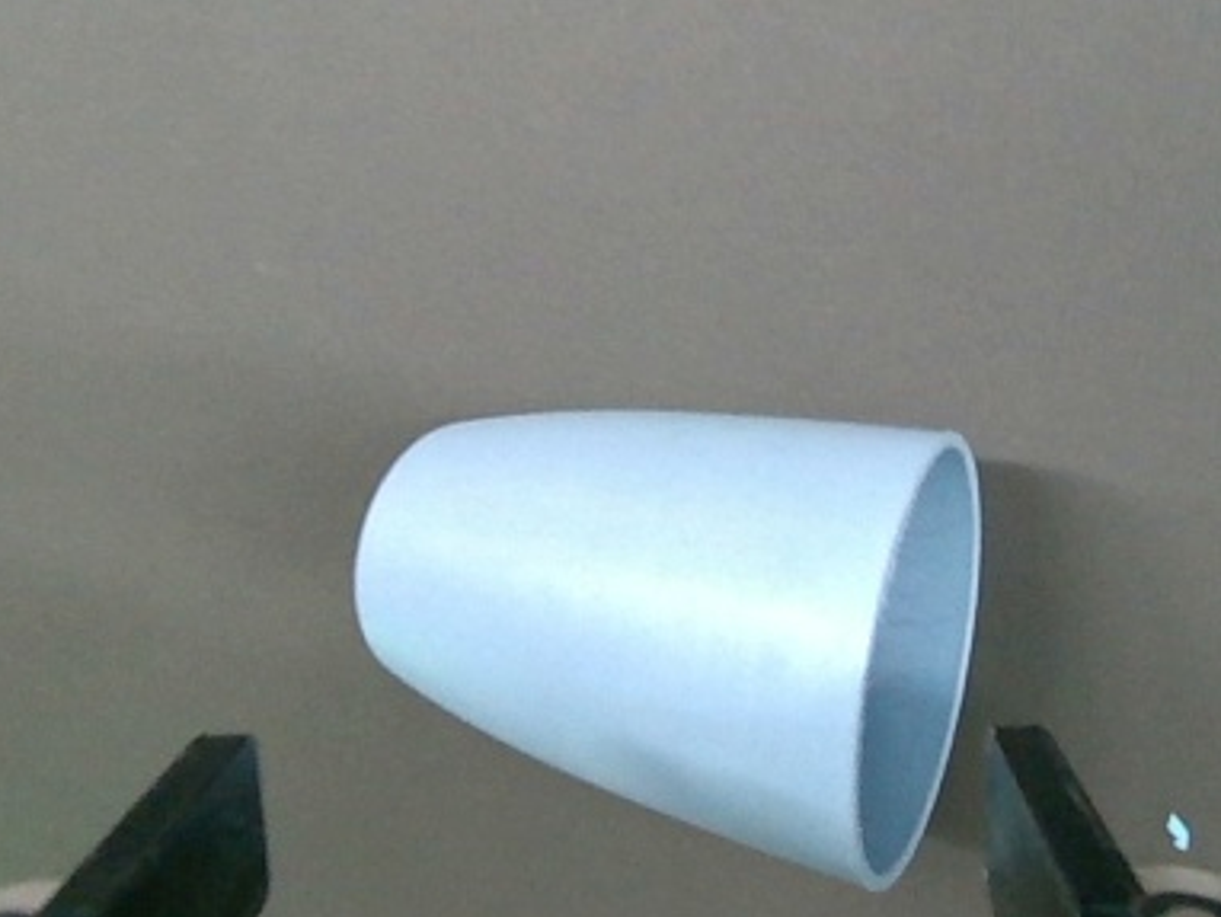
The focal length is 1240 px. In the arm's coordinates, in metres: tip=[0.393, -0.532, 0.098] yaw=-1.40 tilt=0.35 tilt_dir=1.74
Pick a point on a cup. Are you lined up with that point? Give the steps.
Cup: at (669, 634)
Going straight down, the gripper lands at: (706, 726)
Error right in the image: about -0.007 m
Error up in the image: about 0.013 m
Image right, in the arm's axes = (cos(yaw), sin(yaw)) = (cos(-1.40), sin(-1.40)) = (0.170, -0.985)
Image up, in the arm's axes = (-sin(yaw), cos(yaw)) = (0.985, 0.170)
Move = error right * image right + error up * image up = -0.007 * (0.170, -0.985) + 0.013 * (0.985, 0.170) = (0.012, 0.009) m
Goal = tip + move = (0.393, -0.532) + (0.012, 0.009) = (0.405, -0.523) m
Distance to move = sqrt(0.012^2 + 0.009^2) = 0.015 m
Lined up (within 0.02 m)? 0.015 < 0.02, so yes
